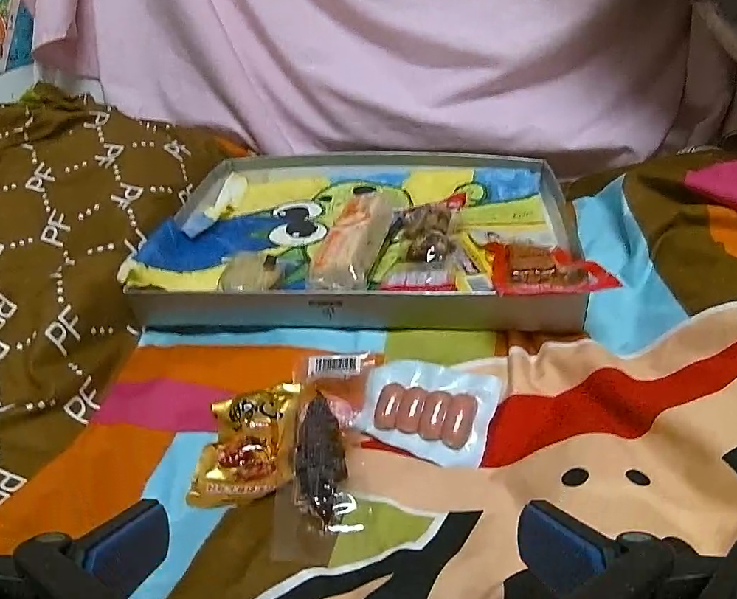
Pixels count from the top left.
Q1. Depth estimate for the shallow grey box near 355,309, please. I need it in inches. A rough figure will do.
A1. 15 in

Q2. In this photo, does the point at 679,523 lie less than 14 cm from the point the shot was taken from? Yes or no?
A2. no

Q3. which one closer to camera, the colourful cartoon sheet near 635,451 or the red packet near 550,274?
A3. the colourful cartoon sheet

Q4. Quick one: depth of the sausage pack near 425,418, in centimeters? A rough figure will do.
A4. 33 cm

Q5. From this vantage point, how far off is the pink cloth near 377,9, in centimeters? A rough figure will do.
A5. 59 cm

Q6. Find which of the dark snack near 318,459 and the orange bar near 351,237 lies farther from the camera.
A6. the orange bar

